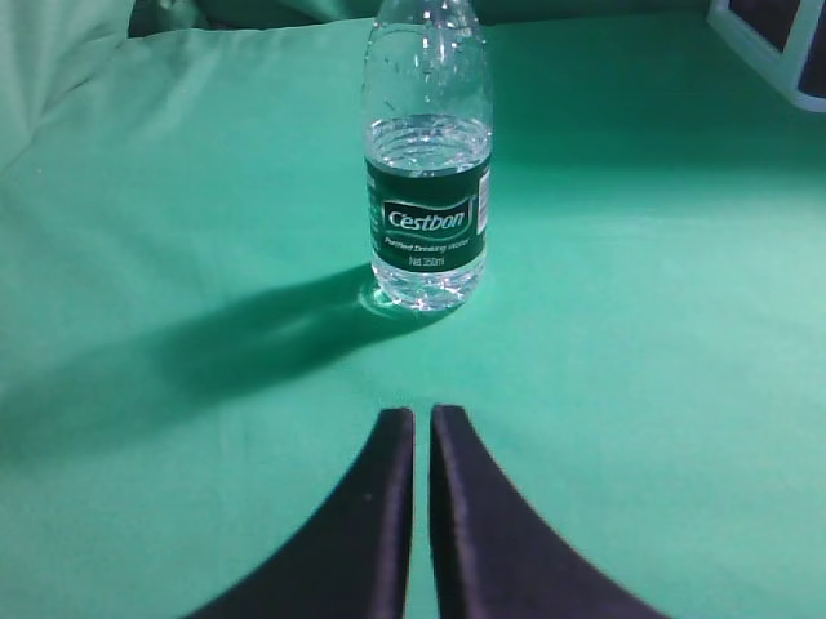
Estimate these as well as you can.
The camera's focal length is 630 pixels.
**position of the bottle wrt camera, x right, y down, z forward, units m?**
(0.005, -0.082, 0.253)

